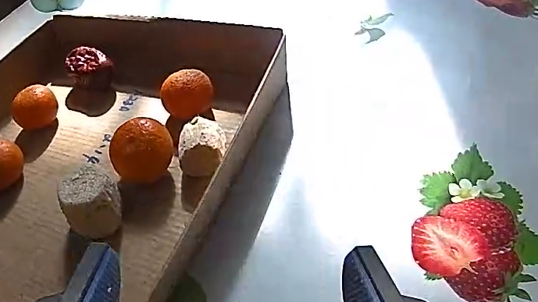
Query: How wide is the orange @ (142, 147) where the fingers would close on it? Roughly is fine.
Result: 0.03 m
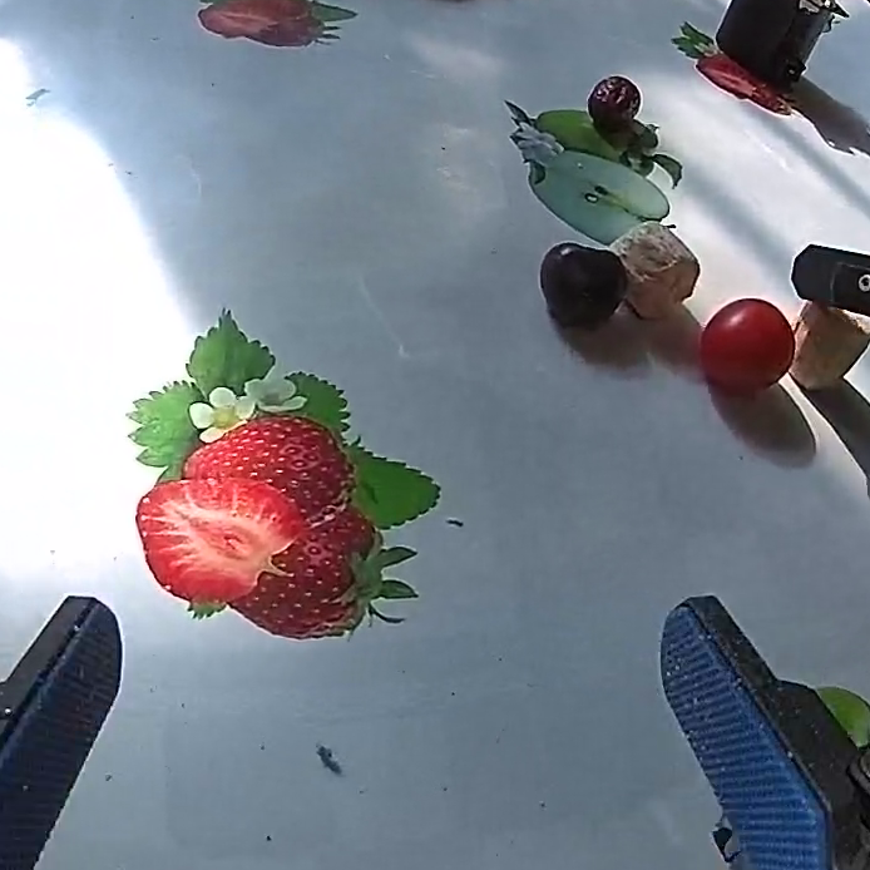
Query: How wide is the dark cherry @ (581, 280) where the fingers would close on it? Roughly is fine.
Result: 0.03 m
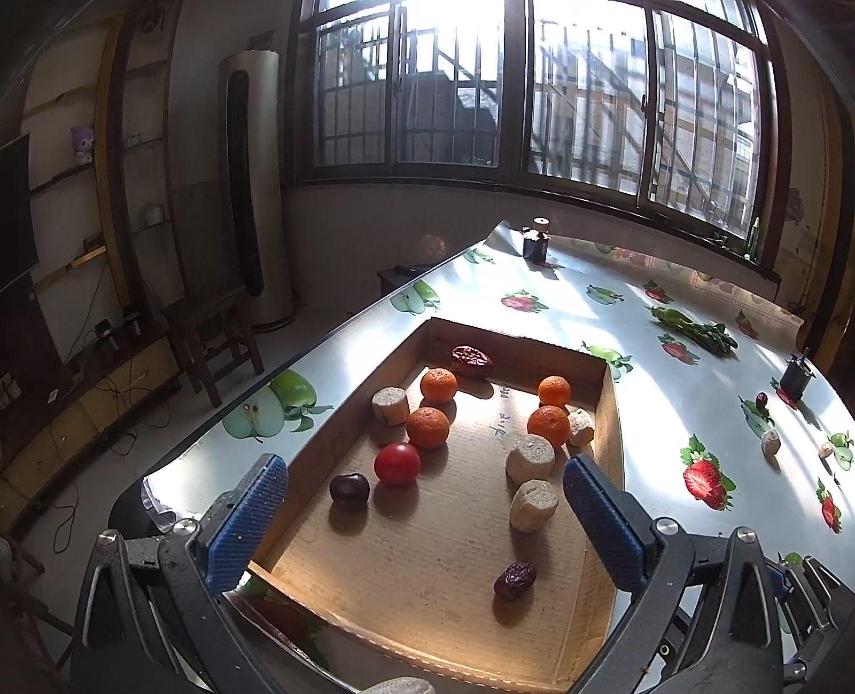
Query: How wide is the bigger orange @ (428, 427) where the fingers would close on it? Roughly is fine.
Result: 0.03 m
